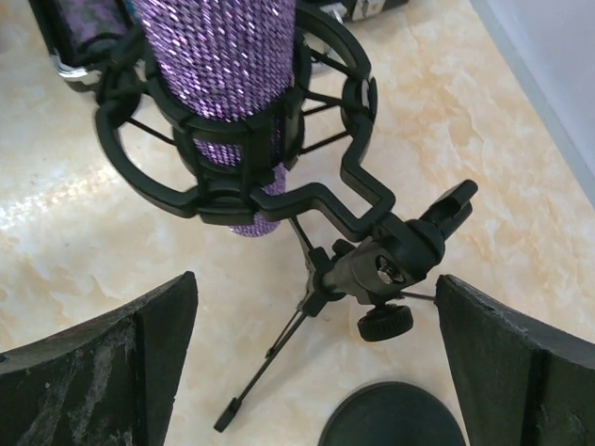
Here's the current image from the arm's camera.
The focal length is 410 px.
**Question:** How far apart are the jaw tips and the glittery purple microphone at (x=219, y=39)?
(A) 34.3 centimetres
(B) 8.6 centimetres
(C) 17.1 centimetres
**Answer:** B

